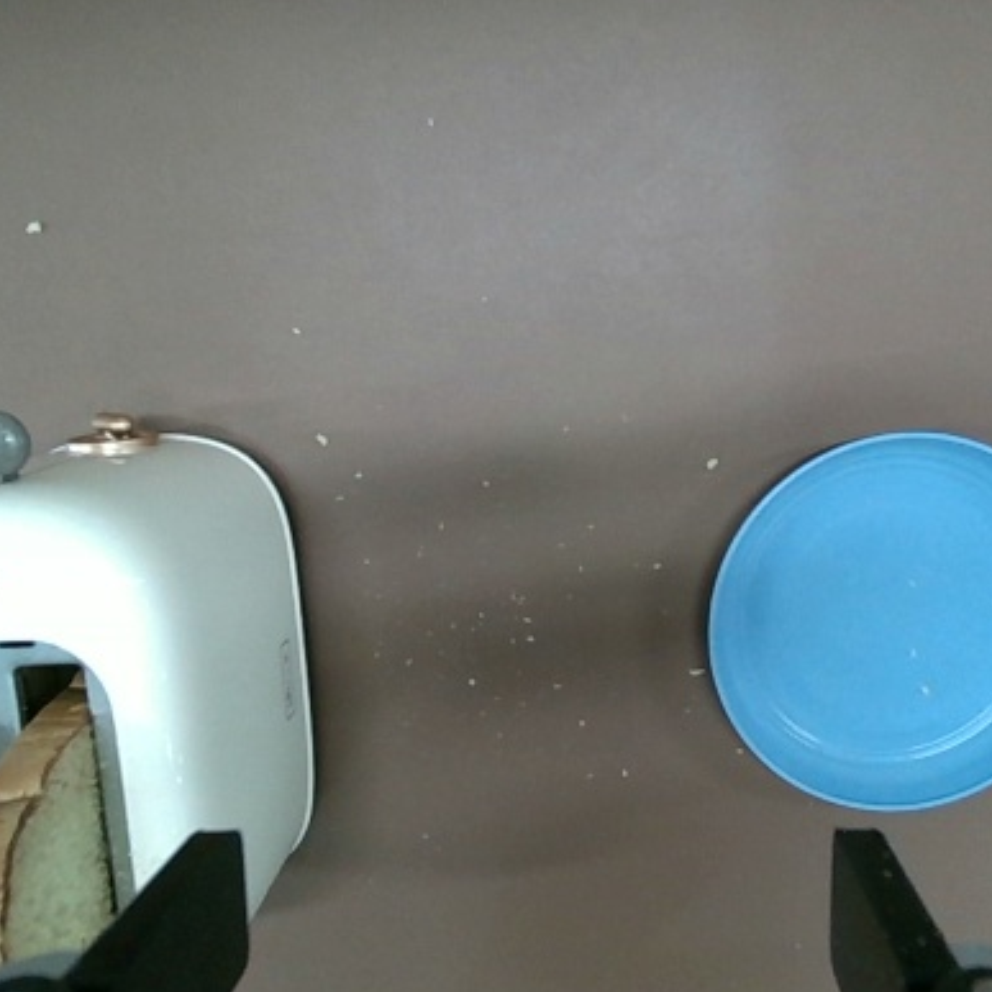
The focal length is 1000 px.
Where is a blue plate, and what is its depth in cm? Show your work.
Location: (908, 590)
Edges: (903, 434), (903, 808)
Apparent size = 808 − 434 = 374 px
Physical size ≈ 19.8 cm
Depth = focal length × physical size ÷ apparent size = 1000 × 19.8 ÷ 374 = 52.9 cm
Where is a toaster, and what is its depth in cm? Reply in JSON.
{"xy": [121, 554], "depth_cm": 34.5}
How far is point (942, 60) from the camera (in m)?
0.477
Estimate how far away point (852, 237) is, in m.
0.490
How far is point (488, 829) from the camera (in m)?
0.534
